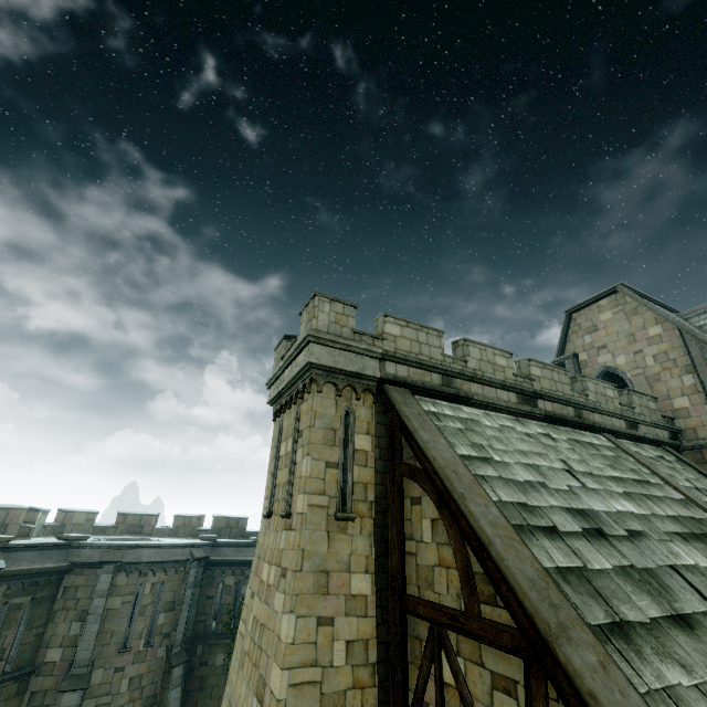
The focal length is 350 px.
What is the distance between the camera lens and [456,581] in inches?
242

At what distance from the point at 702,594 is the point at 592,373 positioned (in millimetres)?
15010

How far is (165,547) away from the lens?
57.7ft

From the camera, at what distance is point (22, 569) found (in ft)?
46.5

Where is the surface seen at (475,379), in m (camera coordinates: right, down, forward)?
(3.76, 0.80, 10.90)

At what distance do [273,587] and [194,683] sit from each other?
1665cm

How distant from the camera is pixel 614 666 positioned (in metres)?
4.30

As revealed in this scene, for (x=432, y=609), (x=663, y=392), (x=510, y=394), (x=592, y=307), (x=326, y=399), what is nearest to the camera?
(x=432, y=609)

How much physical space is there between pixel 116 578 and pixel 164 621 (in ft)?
10.7

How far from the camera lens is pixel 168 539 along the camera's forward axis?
22.0 m

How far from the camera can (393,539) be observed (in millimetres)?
7691

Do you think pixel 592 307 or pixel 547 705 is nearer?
pixel 547 705

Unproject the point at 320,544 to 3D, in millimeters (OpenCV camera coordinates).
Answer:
(-681, 3982, 7387)

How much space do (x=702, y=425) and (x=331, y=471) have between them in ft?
54.9

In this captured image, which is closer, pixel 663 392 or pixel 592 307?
pixel 663 392

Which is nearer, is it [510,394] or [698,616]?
[698,616]

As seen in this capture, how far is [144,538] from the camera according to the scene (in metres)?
22.1

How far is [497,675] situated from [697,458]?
15.7 meters

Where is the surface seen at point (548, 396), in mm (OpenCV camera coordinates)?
(6701, 1462, 12148)

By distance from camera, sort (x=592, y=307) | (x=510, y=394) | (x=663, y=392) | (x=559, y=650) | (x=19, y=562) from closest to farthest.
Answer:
(x=559, y=650), (x=510, y=394), (x=19, y=562), (x=663, y=392), (x=592, y=307)

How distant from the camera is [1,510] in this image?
16.8 metres

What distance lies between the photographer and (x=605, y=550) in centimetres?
666

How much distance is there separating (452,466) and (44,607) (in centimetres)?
1909
